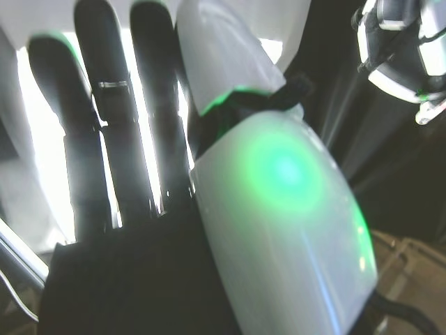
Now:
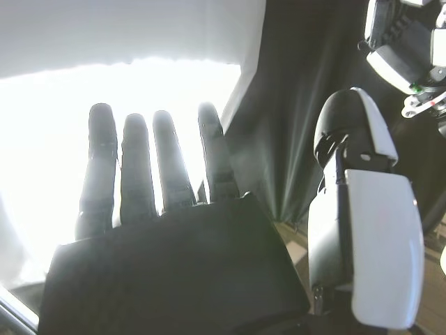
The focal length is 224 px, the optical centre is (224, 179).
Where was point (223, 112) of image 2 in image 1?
hidden
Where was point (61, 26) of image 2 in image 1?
out of view
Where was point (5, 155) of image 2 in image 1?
[43, 125]
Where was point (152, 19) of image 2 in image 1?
out of view
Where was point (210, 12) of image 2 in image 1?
out of view
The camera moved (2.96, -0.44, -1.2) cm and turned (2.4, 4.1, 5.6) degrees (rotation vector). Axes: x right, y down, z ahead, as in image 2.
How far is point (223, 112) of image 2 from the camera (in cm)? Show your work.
Same point in image 1: hidden, so can't triangulate
Depth by eye ≈ 65.7 cm
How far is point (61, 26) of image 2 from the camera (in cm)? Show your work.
Same point in image 1: out of view, so can't triangulate
Depth by eye ≈ 28.5 cm
